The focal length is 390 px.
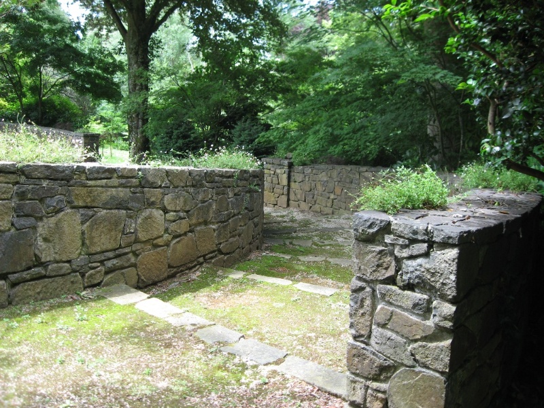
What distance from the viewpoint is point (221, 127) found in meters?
12.9

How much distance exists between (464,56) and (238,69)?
9.07 m

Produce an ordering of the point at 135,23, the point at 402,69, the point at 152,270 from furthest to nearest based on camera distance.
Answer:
1. the point at 135,23
2. the point at 402,69
3. the point at 152,270

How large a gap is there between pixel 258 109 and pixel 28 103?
8.90 meters

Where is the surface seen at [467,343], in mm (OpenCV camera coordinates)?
(1013, 724, 2016)

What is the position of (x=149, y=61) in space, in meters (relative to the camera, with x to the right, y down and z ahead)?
(-3.58, -4.16, 11.35)

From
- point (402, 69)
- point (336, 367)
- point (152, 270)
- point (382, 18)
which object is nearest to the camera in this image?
point (336, 367)

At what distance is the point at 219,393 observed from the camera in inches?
84.8

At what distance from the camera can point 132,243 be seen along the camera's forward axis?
12.2ft

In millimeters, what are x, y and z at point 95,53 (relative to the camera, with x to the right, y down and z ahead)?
(-5871, -5012, 12938)

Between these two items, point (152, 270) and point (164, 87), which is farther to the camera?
point (164, 87)

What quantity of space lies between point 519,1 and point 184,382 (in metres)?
3.55

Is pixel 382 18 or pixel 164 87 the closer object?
pixel 382 18

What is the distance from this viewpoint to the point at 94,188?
331 cm

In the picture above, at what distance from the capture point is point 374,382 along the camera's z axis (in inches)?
81.3

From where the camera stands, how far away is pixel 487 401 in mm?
2545

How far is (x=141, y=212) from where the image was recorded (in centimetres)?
378

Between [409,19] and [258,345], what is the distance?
24.9 feet

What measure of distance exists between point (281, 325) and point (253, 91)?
32.6ft

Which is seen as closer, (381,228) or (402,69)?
(381,228)

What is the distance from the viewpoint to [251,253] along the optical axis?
6391mm

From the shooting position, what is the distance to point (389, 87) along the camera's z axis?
837 cm

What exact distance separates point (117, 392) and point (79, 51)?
13296mm
